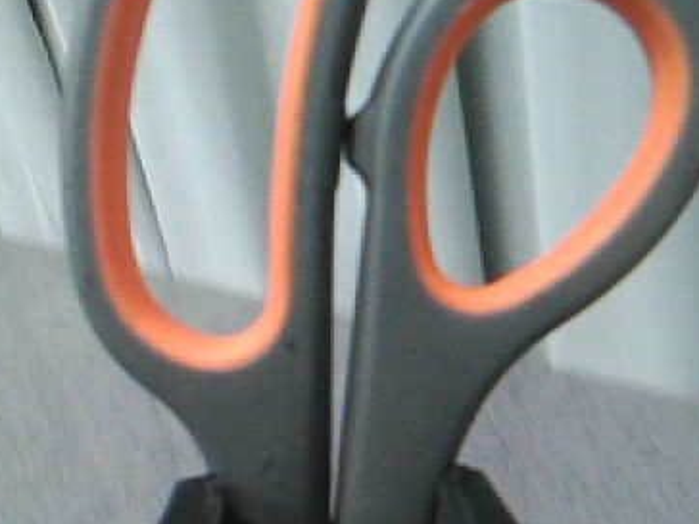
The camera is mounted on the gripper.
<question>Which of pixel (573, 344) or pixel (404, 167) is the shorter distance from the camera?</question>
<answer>Pixel (404, 167).</answer>
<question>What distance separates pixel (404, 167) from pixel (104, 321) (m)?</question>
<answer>About 0.039 metres.</answer>
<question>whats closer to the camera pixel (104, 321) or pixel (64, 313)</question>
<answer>Pixel (104, 321).</answer>
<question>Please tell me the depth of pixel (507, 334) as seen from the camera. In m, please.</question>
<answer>About 0.107 metres.</answer>
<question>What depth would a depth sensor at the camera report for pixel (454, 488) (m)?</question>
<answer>About 0.105 metres.</answer>
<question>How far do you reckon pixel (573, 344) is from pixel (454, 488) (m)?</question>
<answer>About 0.448 metres.</answer>
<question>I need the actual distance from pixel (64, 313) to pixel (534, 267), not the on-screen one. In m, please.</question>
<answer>About 0.626 metres.</answer>
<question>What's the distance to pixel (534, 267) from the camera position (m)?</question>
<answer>About 0.110 metres.</answer>
